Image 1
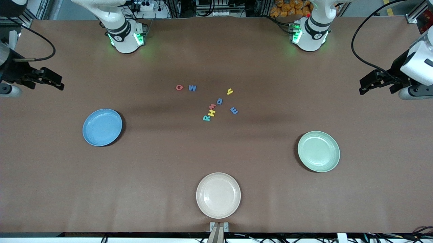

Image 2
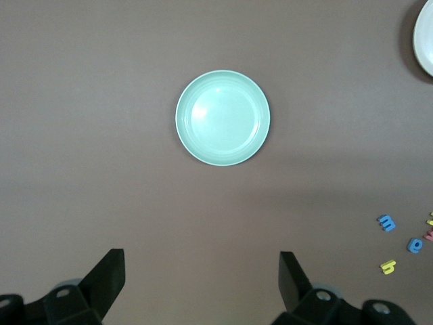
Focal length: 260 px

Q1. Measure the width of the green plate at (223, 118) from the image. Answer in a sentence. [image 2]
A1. It measures about 0.200 m.

